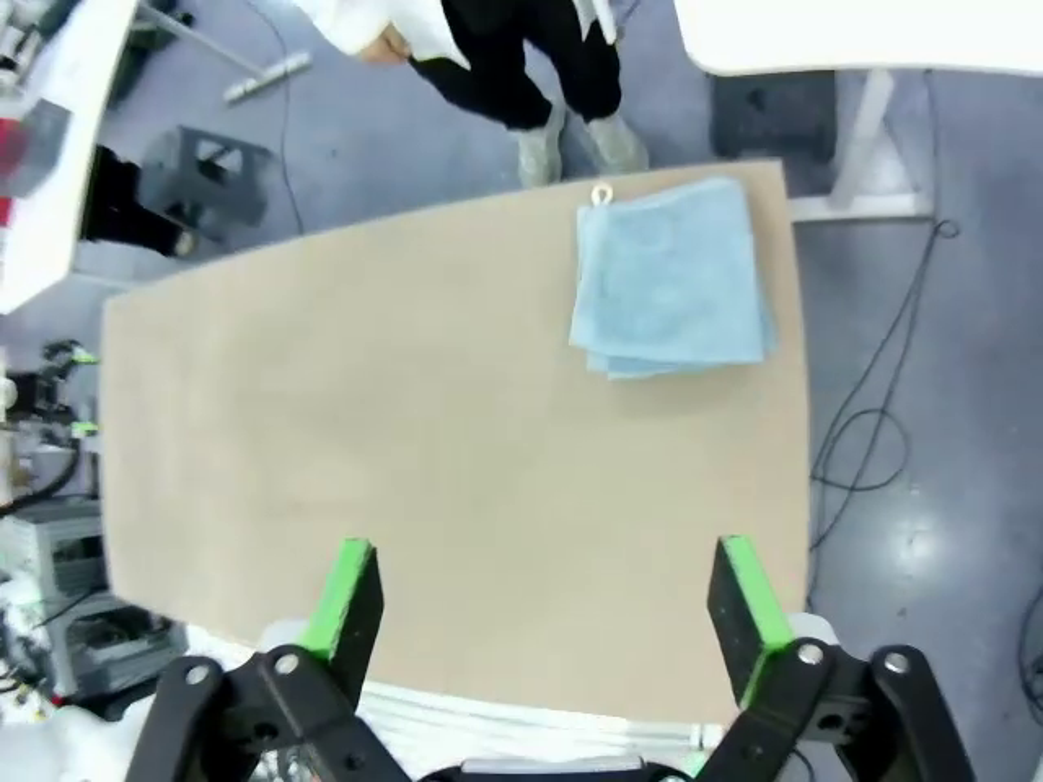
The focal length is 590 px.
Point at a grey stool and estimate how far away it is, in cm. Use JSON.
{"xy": [201, 175], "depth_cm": 172.8}
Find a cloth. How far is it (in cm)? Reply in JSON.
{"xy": [668, 297], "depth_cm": 56.6}
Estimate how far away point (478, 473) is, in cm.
65.9
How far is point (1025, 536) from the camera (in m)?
1.087
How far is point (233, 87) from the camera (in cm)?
208.4
